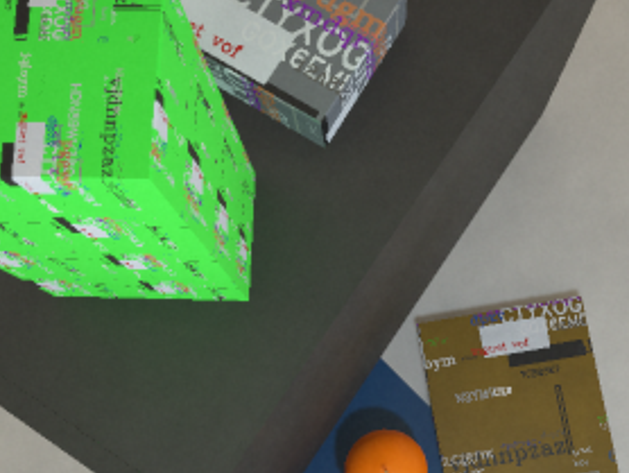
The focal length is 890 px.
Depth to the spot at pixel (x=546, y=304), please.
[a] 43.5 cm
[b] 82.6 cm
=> [b]
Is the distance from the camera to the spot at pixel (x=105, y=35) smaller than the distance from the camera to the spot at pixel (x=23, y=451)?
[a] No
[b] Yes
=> [b]
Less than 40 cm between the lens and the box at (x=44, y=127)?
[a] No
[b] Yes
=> [b]
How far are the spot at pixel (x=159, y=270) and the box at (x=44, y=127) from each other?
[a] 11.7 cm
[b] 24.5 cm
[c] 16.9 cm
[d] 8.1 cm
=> [a]
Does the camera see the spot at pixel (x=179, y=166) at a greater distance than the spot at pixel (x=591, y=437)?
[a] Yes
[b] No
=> [b]
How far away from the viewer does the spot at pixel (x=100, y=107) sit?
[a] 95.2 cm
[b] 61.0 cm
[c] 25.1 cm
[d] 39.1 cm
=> [c]
